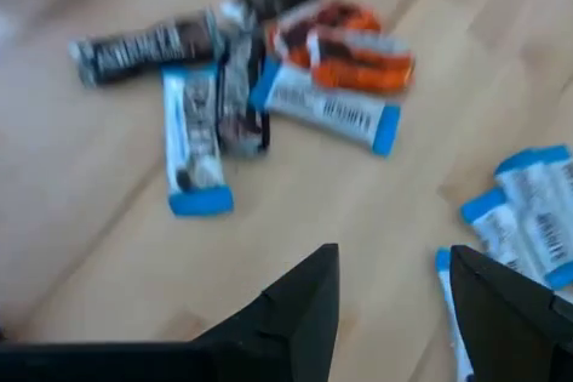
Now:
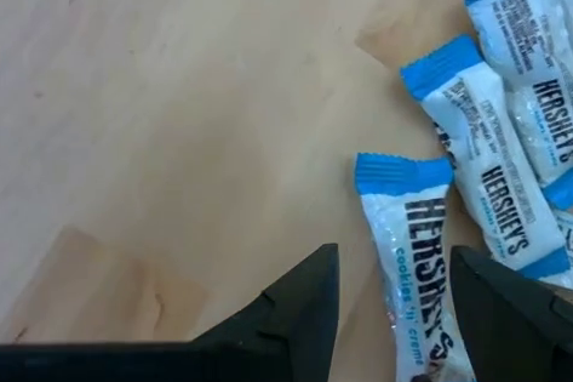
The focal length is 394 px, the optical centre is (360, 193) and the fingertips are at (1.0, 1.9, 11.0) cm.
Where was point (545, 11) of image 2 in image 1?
[540, 177]
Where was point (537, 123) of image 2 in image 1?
[539, 237]
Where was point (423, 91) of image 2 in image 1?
[473, 218]
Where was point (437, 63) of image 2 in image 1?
[480, 203]
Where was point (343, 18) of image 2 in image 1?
[429, 179]
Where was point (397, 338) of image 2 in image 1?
[458, 355]
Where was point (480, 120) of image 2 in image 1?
[504, 234]
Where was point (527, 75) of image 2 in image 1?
[531, 211]
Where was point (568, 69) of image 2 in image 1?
[555, 208]
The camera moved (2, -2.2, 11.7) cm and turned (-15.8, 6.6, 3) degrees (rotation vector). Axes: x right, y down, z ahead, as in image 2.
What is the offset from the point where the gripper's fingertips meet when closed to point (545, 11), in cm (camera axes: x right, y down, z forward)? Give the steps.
In image 1: (540, 177)
Lens distortion: small
With the camera's turn undone = (540, 177) rotated by (15.8, -6.6, -3) degrees = (491, 59)
Parallax in x = 491 − 545 = -54 px
Pixels from centre = 491 − 360 = 131 px
Depth = (focal length × move right − pixels from centre × move ahead) ÷ parallax = (394 × 2 − 131 × 11.7) ÷ (-54) = (788 − 1532.7) ÷ (-54) = -744.7 ÷ (-54) = 13.8 cm
Right of the camera = (x − centre x) × depth ÷ focal length = (545 − 360) × 13.8 ÷ 394 = 6.5 cm
Down from the camera = (y − centre y) × depth ÷ focal length = (11 − 193) × 13.8 ÷ 394 = -6.4 cm
From the fingertips = (right, down, depth) − fingertips = (6.5, -6.4, 13.8) − (1.0, 1.9, 11.0) = (5.5, -8.3, 2.8) cm
Between the fingers? no
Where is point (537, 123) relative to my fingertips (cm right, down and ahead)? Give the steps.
In image 1: (539, 237)
Lens distortion: small
With the camera's turn undone = (539, 237) rotated by (15.8, -6.6, -3) degrees = (487, 120)
Parallax in x = 487 − 537 = -50 px
Pixels from centre = 487 − 360 = 127 px
Depth = (focal length × move right − pixels from centre × move ahead) ÷ parallax = (394 × 2 − 127 × 11.7) ÷ (-50) = (788 − 1485.9) ÷ (-50) = -697.9 ÷ (-50) = 14.0 cm
Right of the camera = (x − centre x) × depth ÷ focal length = (537 − 360) × 14.0 ÷ 394 = 6.3 cm
Down from the camera = (y − centre y) × depth ÷ focal length = (123 − 193) × 14.0 ÷ 394 = -2.5 cm
From the fingertips = (right, down, depth) − fingertips = (6.3, -2.5, 14.0) − (1.0, 1.9, 11.0) = (5.3, -4.4, 3.0) cm
Between the fingers? no
